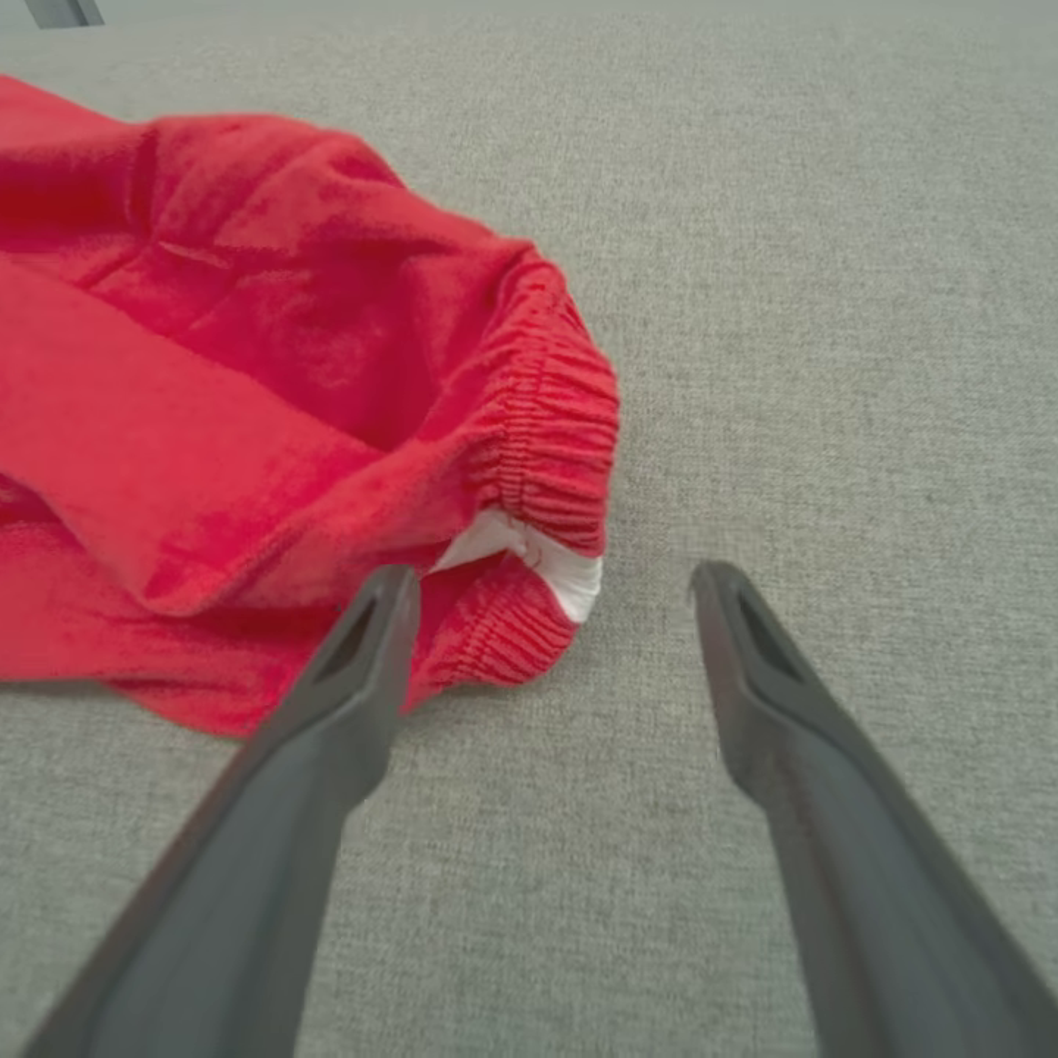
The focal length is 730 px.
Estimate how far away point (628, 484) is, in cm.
16.7
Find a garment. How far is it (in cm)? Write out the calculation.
Location: (177, 384)
Edges: (49, 678), (132, 124)
Apparent size = sqrt((132 - 49)**2 + (678 - 124)**2) = 560 px
Real size ~ 11.4 cm
Distance from the camera = focal length * real size / apparent size = 730 * 11.4 / 560 = 14.9 cm
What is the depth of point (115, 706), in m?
0.153
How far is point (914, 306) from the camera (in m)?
0.193
